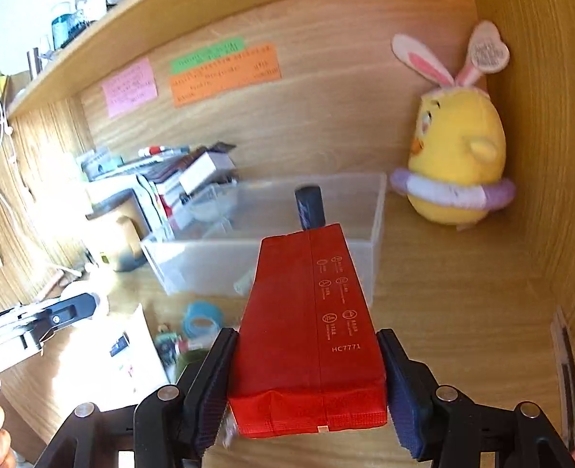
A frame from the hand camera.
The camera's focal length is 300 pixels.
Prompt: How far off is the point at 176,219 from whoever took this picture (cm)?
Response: 37 cm, roughly.

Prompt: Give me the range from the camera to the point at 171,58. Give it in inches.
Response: About 17 in.

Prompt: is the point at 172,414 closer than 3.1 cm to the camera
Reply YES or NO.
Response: NO

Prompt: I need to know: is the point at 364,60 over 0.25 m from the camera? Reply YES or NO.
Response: YES

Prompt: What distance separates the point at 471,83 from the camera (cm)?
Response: Somewhere near 28 cm.

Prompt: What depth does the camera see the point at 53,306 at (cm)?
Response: Around 16 cm.

